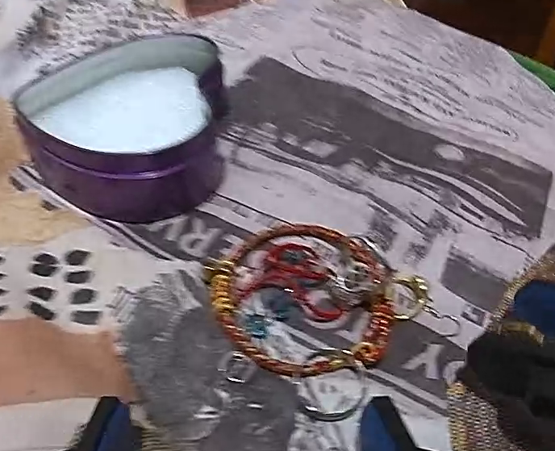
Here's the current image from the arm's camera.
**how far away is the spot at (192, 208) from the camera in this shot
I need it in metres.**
~0.198 m

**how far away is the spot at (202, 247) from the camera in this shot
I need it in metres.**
~0.186 m

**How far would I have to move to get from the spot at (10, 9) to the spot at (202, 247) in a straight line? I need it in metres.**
~0.239 m

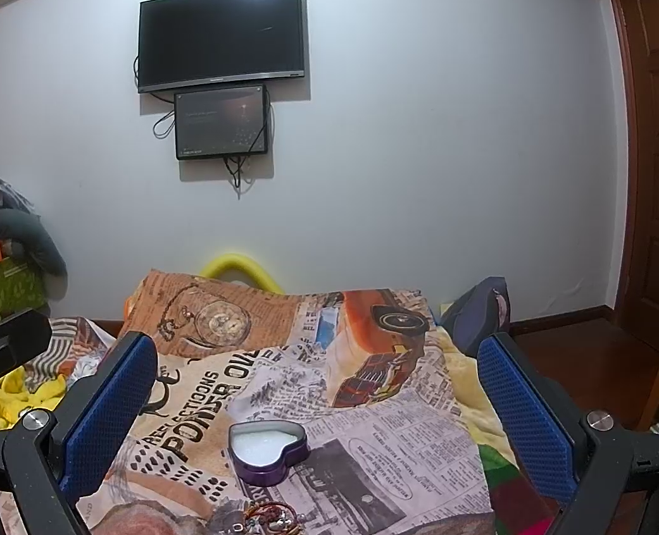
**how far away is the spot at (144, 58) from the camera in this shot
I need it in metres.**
~1.357 m

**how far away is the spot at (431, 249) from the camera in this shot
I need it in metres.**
~1.742 m

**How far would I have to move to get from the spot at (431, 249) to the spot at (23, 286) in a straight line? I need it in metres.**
~1.940 m

